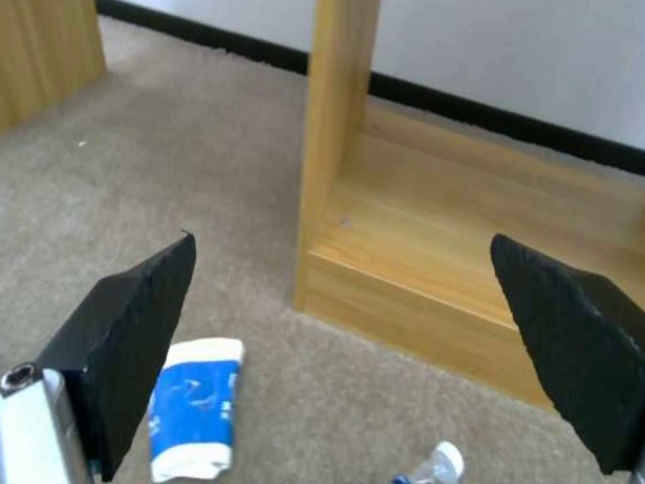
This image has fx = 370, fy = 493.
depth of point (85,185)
67.4 centimeters

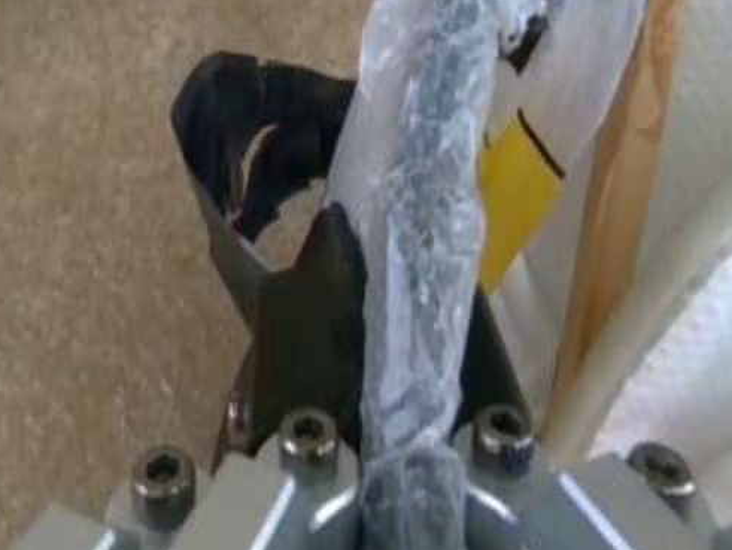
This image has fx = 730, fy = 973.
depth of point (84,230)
40.7 centimeters

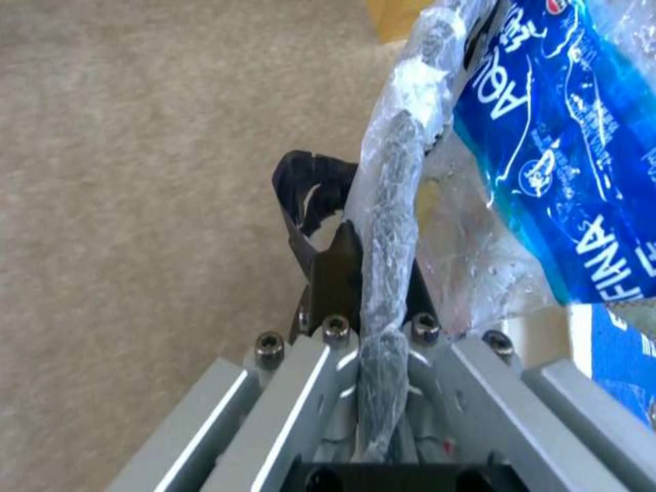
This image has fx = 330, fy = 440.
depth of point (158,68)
43.3 centimeters

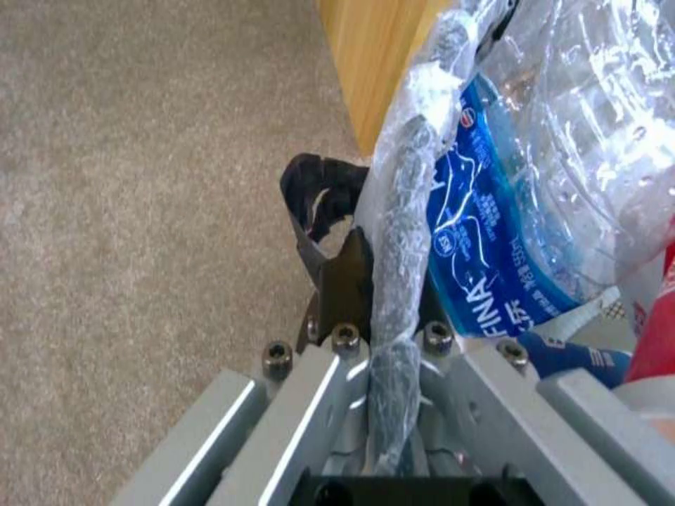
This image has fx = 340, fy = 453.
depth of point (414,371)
9.7 centimeters

